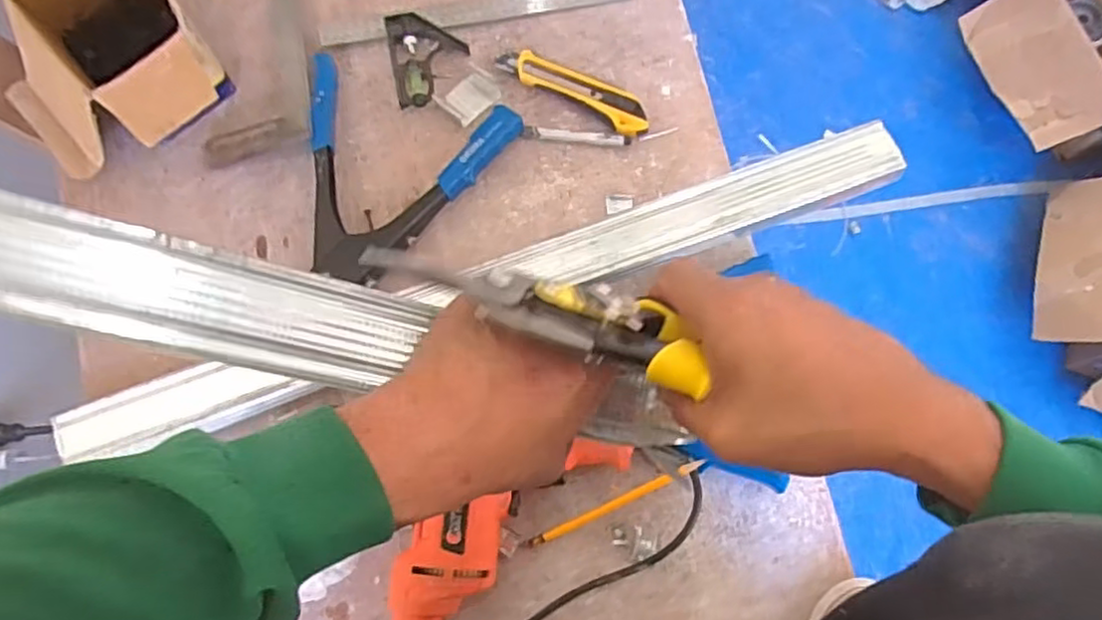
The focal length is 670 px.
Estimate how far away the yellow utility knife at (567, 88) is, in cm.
62.4
